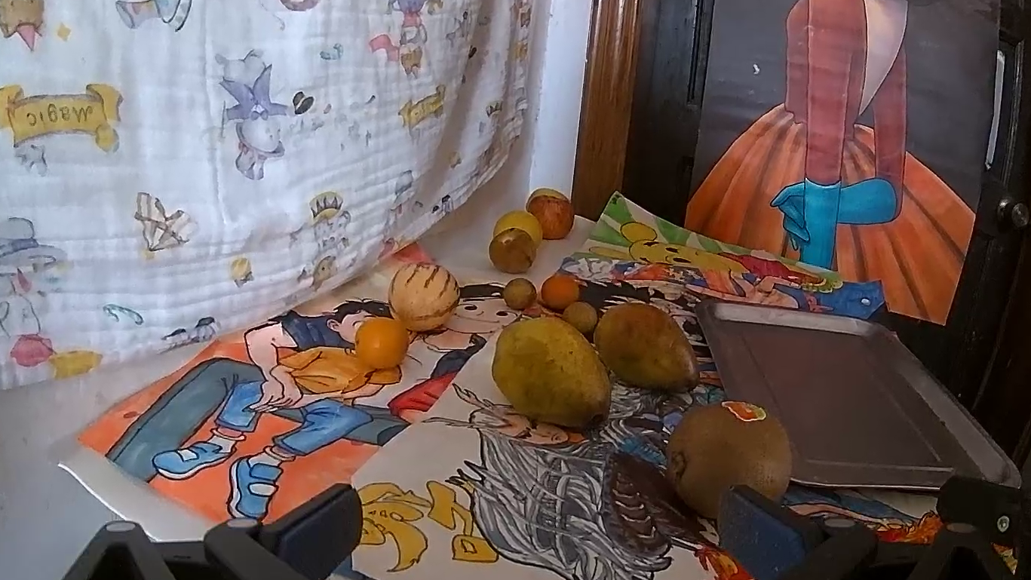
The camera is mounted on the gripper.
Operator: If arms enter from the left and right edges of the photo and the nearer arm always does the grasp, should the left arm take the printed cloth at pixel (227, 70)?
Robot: yes
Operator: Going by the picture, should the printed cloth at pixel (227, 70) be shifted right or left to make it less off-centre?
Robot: right
